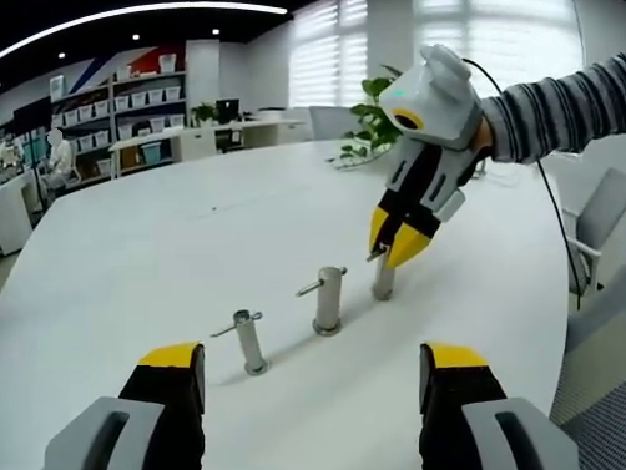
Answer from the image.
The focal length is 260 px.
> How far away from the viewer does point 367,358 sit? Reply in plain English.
Measured from the camera, point 367,358 is 20.7 cm away.
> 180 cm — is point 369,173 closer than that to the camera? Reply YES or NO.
YES
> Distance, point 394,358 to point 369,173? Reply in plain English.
The 3D distance between point 394,358 and point 369,173 comes to 63.2 cm.
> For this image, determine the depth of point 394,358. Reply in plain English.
Point 394,358 sits 20.5 cm from the camera.
